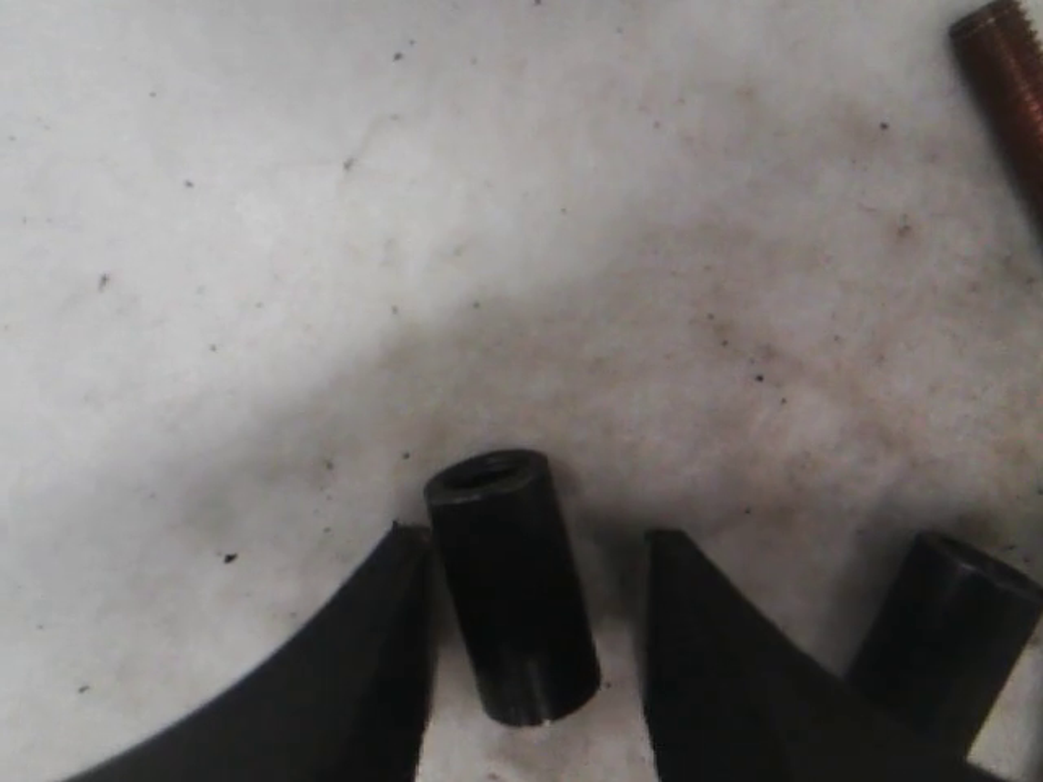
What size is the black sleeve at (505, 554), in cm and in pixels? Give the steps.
Physical size ≈ 3.7 cm
Opposite edges: (479, 456), (550, 722)
Size in pixels = √((550 − 479)² + (722 − 456)²) = 275 px
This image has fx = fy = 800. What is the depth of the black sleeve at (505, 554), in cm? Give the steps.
Distance = focal length × physical size / size in pixels = 800 × 3.7 / 275 = 10.8 cm
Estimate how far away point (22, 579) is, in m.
0.117
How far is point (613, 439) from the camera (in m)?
0.118
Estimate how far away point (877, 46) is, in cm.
11.0
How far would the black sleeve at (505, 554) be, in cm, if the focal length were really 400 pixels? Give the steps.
Distance = focal length × physical size / size in pixels = 400 × 3.7 / 275 = 5.4 cm
